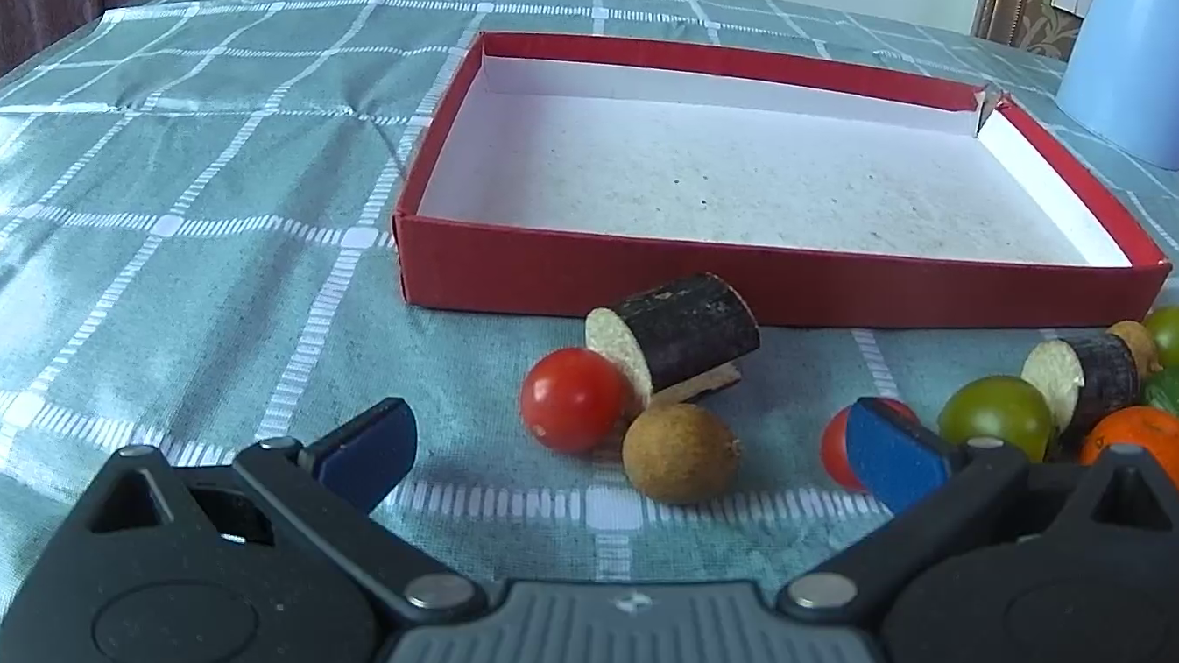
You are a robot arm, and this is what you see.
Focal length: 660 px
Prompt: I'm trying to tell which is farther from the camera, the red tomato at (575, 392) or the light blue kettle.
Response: the light blue kettle

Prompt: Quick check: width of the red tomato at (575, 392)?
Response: 25 mm

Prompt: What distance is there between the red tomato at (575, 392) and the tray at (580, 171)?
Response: Roughly 144 mm in a straight line.

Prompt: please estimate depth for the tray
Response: 283 mm or so.

